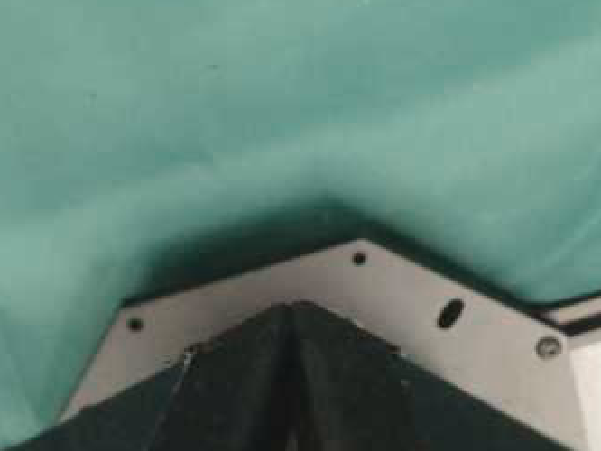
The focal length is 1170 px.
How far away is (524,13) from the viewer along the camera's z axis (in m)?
0.367

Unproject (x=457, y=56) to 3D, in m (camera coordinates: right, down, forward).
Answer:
(0.049, -0.053, 0.371)

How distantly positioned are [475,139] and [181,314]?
112 millimetres

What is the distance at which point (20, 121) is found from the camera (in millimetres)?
369

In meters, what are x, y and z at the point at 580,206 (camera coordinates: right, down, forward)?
(0.095, -0.006, 0.401)

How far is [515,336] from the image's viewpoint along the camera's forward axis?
407 millimetres

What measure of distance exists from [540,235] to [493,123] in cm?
4.6

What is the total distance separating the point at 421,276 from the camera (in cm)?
39.1

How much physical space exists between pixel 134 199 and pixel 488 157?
11.7cm

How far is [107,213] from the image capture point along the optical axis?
38.4 centimetres

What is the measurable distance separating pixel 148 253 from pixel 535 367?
0.463 feet

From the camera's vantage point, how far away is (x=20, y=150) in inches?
14.68

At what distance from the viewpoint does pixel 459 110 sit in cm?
38.0

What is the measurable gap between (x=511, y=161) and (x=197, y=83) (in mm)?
107

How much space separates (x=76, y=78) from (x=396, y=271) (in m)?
0.120

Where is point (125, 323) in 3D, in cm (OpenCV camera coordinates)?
(-5.8, 3.3, 38.7)

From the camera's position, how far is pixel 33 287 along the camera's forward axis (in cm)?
39.4

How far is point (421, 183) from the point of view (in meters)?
0.390
